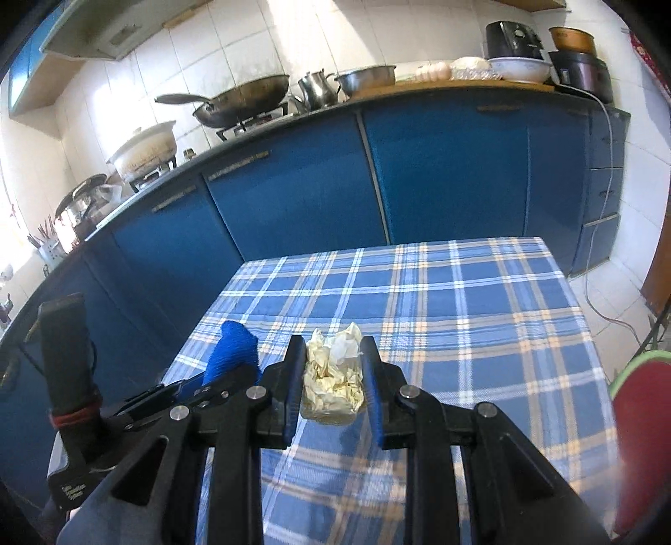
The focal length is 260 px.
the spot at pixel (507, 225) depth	66.5 cm
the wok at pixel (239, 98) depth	57.6 cm
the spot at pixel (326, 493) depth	16.6 cm
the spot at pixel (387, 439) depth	6.2 cm
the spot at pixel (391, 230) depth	65.5 cm
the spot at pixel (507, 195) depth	60.6 cm
